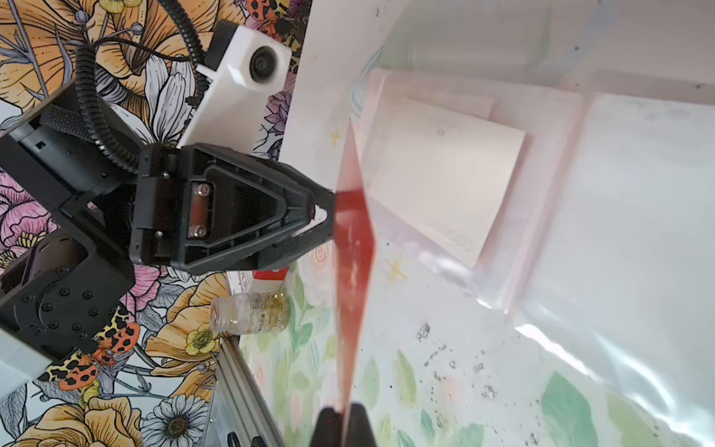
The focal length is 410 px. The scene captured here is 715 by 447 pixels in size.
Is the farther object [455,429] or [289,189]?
[455,429]

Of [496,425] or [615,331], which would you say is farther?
[496,425]

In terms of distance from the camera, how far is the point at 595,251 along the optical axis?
0.777 feet

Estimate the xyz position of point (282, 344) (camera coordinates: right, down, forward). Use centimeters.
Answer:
(-10.4, 15.2, 56.2)

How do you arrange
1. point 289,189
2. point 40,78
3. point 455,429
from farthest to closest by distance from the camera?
point 40,78 > point 455,429 > point 289,189

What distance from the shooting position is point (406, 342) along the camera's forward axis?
1.215 ft

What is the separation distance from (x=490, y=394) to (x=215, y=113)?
0.259m

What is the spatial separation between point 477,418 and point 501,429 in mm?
20

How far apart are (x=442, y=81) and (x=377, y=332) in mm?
224

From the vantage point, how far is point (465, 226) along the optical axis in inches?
12.00

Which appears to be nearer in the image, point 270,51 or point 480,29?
point 270,51

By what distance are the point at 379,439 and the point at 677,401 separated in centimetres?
25.1

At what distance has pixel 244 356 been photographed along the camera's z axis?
0.669 m

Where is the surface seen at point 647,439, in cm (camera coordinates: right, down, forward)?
(14.9, 10.2, 22.4)

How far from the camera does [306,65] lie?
0.570 m

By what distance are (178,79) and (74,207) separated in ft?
1.273

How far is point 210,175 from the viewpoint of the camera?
0.213 meters

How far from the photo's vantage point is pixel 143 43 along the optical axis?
0.547 m

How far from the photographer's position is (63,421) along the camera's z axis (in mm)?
642

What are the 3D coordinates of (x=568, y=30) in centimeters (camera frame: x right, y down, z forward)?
(13.9, -12.0, 26.6)

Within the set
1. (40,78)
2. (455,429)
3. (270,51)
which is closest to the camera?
(270,51)

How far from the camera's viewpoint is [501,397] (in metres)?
0.293

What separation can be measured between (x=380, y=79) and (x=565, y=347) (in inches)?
11.21
